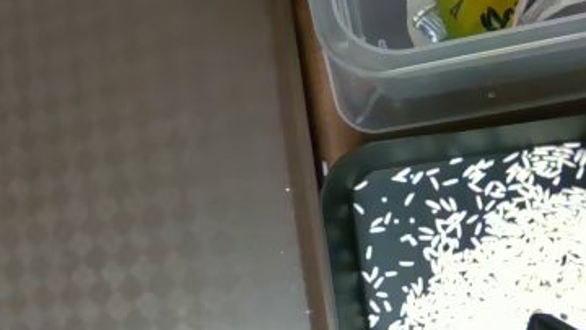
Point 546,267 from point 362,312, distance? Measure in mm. 81
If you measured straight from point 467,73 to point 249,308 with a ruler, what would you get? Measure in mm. 144
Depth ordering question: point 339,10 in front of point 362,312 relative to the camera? Yes.
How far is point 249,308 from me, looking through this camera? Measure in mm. 255
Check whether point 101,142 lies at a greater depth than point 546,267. Yes.
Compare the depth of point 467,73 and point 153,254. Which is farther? point 153,254
